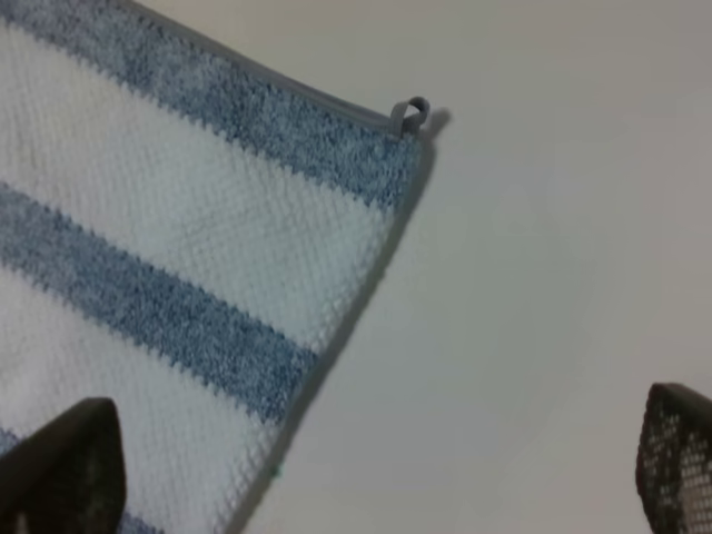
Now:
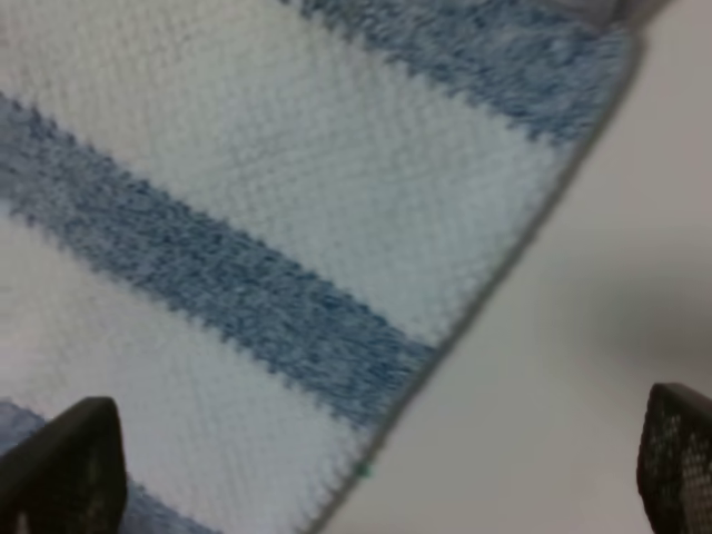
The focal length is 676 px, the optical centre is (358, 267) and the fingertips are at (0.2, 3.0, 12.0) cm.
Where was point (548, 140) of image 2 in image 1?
[377, 205]
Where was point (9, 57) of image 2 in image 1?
[46, 180]
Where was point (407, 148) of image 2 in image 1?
[292, 215]
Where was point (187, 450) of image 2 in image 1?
[141, 458]
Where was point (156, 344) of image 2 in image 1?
[123, 373]
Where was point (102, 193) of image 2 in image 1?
[96, 261]
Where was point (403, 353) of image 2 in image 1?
[295, 357]
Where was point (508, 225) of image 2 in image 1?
[359, 260]
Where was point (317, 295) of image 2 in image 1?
[237, 323]
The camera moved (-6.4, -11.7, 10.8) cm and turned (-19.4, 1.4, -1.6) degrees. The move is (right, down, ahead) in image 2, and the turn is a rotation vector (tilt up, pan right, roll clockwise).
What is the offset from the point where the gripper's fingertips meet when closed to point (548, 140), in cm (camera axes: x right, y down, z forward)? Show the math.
Match in image 1: (377, 205)
Lens distortion: small
Without the rotation = (377, 205) rotated by (19.4, -1.4, 1.6) degrees = (367, -43)
Shift in y = -43 - 140 = -183 px
Pixels from centre = -43 - 267 = -310 px
Depth = (focal length * move down - pixels from centre * move ahead) / shift = (676 * (-11.7) - (-310) * 10.8) / (-183) = (-7909.2 - (-3348)) / (-183) = -4561.2 / (-183) = 24.9 cm
Right of the camera = (x - centre x) * depth / focal length = (548 - 358) * 24.9 / 676 = 7.0 cm
Down from the camera = (y - centre y) * depth / focal length = (140 - 267) * 24.9 / 676 = -4.7 cm
From the fingertips = (right, down, depth) - fingertips = (7.0, -4.7, 24.9) - (0.2, 3.0, 12.0) = (6.8, -7.7, 12.9) cm
Would the fingertips close on that exact spot? no
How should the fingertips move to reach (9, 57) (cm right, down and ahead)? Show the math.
Match in image 1: (46, 180)
Lens distortion: small
Without the rotation = (46, 180) rotated by (19.4, -1.4, 1.6) degrees = (-5, -87)
Shift in y = -87 - 57 = -144 px
Pixels from centre = -87 - 267 = -354 px
Depth = (focal length * move down - pixels from centre * move ahead) / shift = (676 * (-11.7) - (-354) * 10.8) / (-144) = (-7909.2 - (-3823.2)) / (-144) = -4086 / (-144) = 28.4 cm
Right of the camera ≈ -14.5 cm
Down from the camera ≈ -8.7 cm
From the fingertips = (right, down, depth) - fingertips = (-14.5, -8.7, 28.4) - (0.2, 3.0, 12.0) = (-14.7, -11.7, 16.4) cm
Would the fingertips close on that exact spot? no
